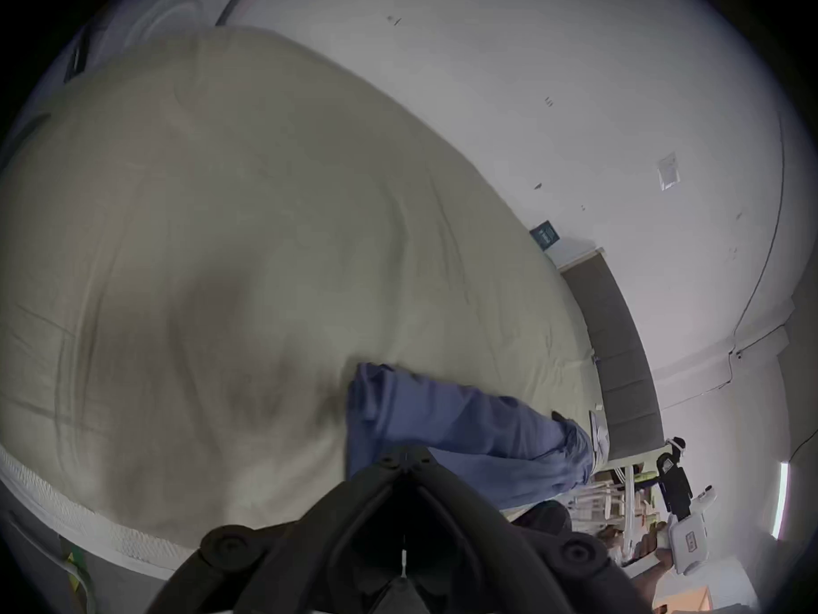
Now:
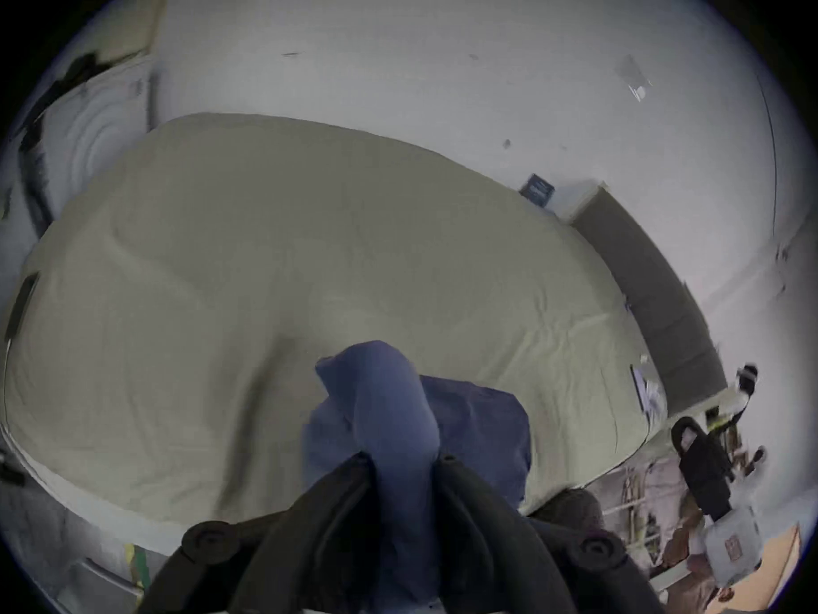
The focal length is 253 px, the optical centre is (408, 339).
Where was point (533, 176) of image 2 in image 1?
[546, 222]
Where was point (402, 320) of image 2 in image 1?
[484, 329]
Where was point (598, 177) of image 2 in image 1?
[599, 243]
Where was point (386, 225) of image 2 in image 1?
[465, 231]
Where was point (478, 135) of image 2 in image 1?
[519, 170]
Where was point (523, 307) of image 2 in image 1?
[540, 341]
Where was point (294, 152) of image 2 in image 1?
[380, 115]
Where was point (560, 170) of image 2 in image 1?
[572, 226]
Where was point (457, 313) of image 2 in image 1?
[511, 334]
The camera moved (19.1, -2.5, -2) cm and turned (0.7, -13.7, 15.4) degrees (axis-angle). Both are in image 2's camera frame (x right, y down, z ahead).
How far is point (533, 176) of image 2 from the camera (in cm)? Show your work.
Same point in image 1: (546, 222)
Lens distortion: too large to triangulate
Depth by eye: about 100.5 cm
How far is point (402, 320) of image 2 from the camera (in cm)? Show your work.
Same point in image 1: (484, 329)
Lens distortion: small
With the camera's turn undone = (484, 329) rotated by (-0.7, 13.7, -15.4) degrees = (550, 301)
Shift in x = 550 - 402 = 148 px
Pixels from centre = 550 - 408 = 142 px
Depth = (focal length * move right - pixels from centre * move ahead) / shift = (253 * 19.1 - 142 * (-2)) / 148 = (4832.3 - (-284)) / 148 = 5116.3 / 148 = 34.6 cm
